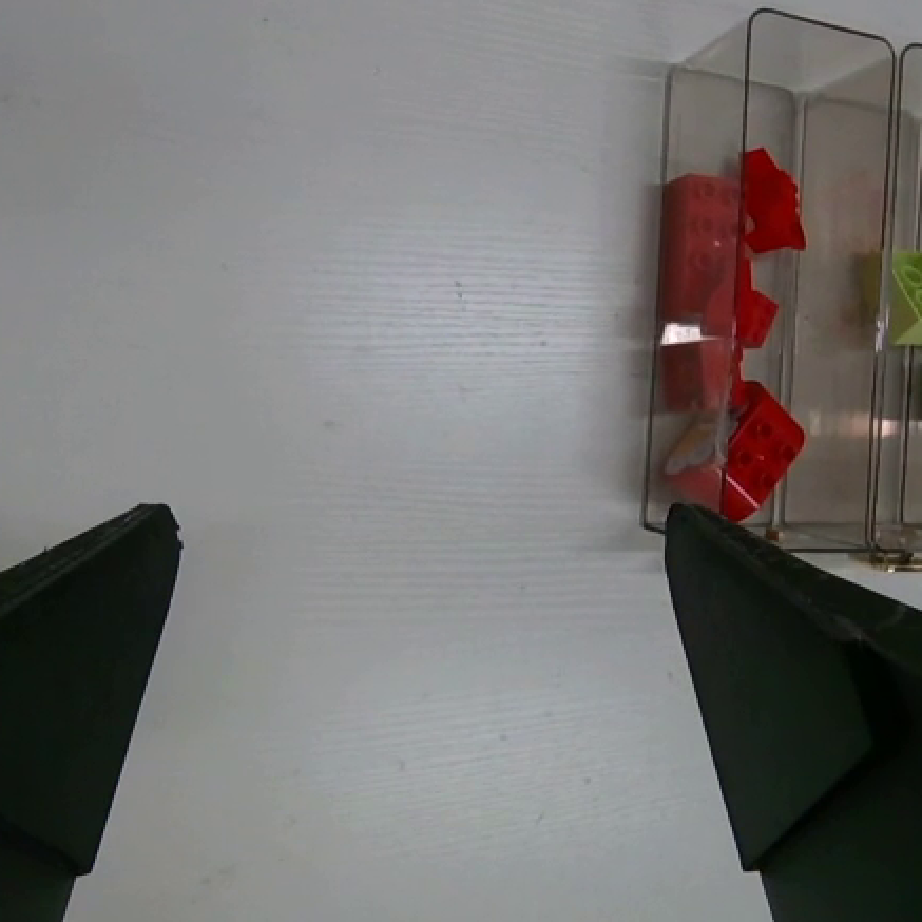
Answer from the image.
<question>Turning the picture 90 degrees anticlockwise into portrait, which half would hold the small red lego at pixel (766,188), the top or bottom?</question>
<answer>Top</answer>
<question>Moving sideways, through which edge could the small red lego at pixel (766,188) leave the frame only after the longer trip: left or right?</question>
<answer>Left</answer>
